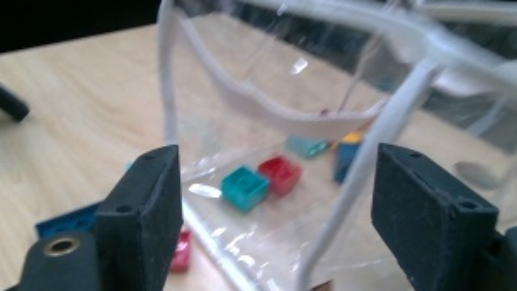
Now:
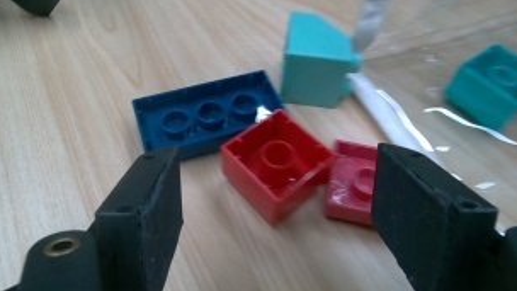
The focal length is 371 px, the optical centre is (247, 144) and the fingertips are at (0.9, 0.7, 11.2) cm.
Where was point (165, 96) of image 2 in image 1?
[55, 219]
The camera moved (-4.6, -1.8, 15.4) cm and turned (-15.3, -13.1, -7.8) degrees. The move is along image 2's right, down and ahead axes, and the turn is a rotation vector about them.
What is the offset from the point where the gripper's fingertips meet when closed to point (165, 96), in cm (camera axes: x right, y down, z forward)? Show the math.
Match in image 1: (55, 219)
Lens distortion: small, but there's too little parallax to triangulate reliably
Depth: about 16.7 cm
Right of the camera = (x - centre x) * depth / focal length = (165 - 247) * 16.7 / 371 = -3.7 cm
Down from the camera = (y - centre y) * depth / focal length = (96 - 144) * 16.7 / 371 = -2.2 cm
Offset = (right, down, depth) - fingertips = (-3.7, -2.2, 16.7) - (0.9, 0.7, 11.2) = (-4.6, -2.9, 5.5) cm
Would closing now pinch that exact spot? no
